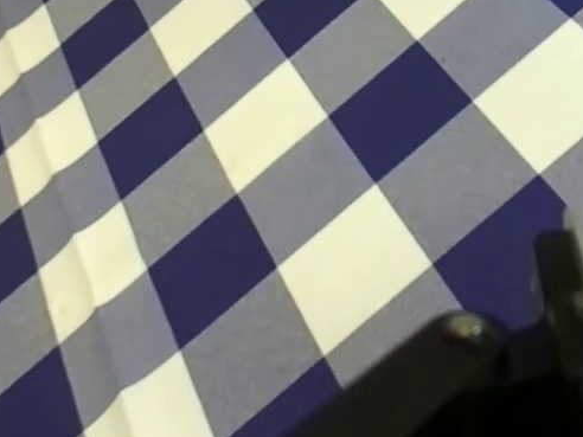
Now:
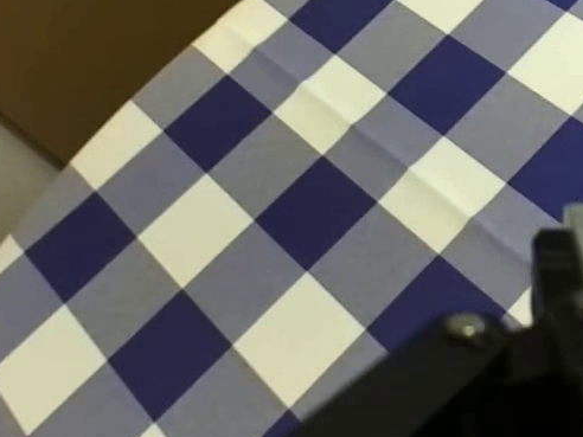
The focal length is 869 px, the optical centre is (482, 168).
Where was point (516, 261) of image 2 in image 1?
[74, 223]
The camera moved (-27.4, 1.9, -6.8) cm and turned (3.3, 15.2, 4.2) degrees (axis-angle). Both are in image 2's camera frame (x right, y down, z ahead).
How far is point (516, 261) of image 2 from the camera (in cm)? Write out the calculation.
In image 1: (74, 223)
Lens distortion: small
Without the rotation = (74, 223) rotated by (-3.3, -15.2, -4.2) degrees = (-252, 334)
Shift in x = -252 - 516 = -768 px
Pixels from centre = -252 - 482 = -734 px
Depth = (focal length * move right - pixels from centre * move ahead) / shift = (869 * (-27.4) - (-734) * (-6.8)) / (-768) = (-23810.6 - 4991.2) / (-768) = -28801.8 / (-768) = 37.5 cm
